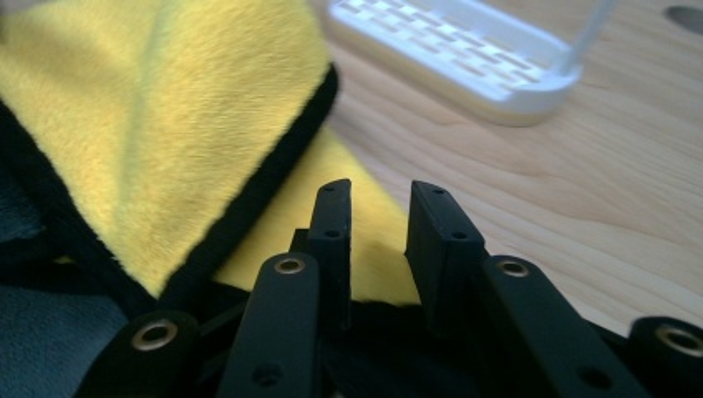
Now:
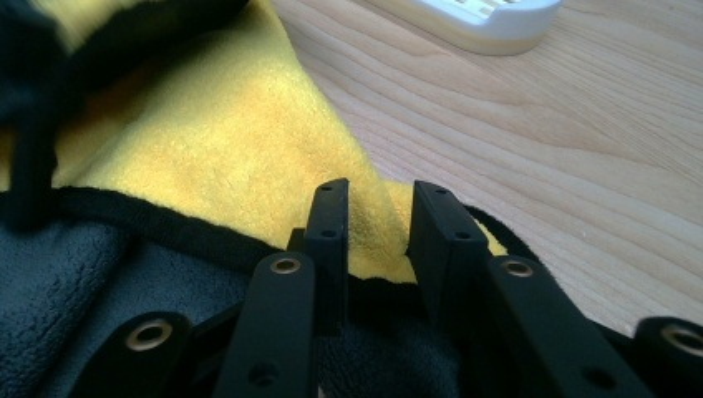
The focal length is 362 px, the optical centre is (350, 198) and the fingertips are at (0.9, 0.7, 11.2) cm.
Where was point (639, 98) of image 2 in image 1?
[647, 172]
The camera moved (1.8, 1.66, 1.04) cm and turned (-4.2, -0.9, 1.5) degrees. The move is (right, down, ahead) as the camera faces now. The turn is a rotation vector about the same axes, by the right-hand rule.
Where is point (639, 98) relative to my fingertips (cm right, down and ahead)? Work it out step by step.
Same point in image 1: (647, 172)
Lens distortion: small
With the camera's turn undone = (647, 172) rotated by (4.2, 0.9, -1.5) degrees = (658, 137)
Shift in y = 137 - 98 = 39 px
Pixels from centre = 137 - 198 = -61 px
Depth = (focal length × move down - pixels from centre × move ahead) / shift = (362 × 1.66 - (-61) × 1.04) / 39 = (600.92 - (-63.44)) / 39 = 664.36 / 39 = 17.0 cm
Right of the camera ≈ 13.7 cm
Down from the camera ≈ -4.8 cm
Offset = (right, down, depth) - fingertips = (13.7, -4.8, 17.0) - (0.9, 0.7, 11.2) = (12.8, -5.5, 5.8) cm
Between the fingers? no
